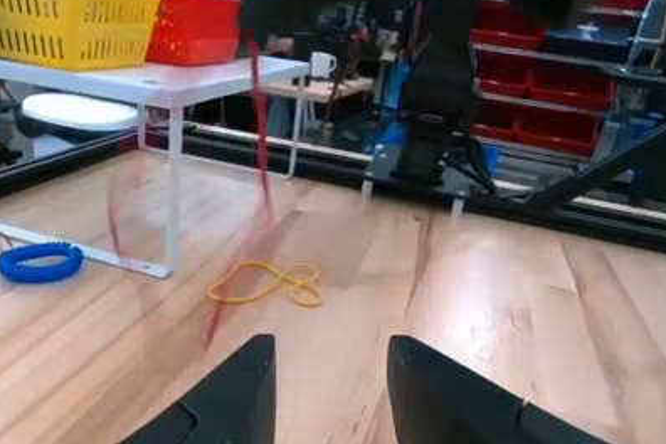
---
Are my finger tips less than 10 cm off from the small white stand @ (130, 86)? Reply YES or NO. NO.
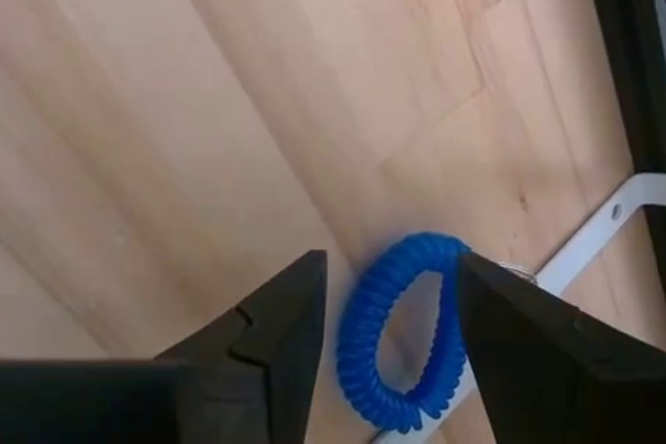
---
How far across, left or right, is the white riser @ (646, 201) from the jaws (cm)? right 10.7
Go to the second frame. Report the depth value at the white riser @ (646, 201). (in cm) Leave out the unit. 18.6
